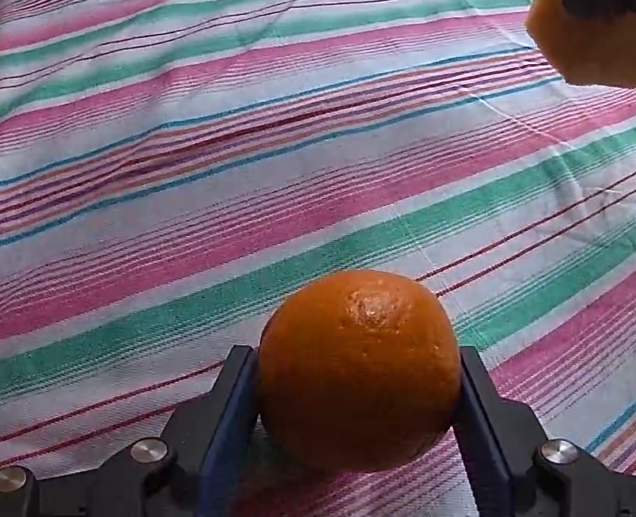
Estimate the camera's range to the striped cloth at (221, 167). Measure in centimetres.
17.8 centimetres
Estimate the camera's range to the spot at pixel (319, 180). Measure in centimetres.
17.7 centimetres
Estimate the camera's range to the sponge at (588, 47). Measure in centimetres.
15.4 centimetres
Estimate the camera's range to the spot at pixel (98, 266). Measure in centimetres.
15.0 centimetres
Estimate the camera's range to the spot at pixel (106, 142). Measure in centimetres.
18.1 centimetres
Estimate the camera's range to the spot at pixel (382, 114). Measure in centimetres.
20.2 centimetres
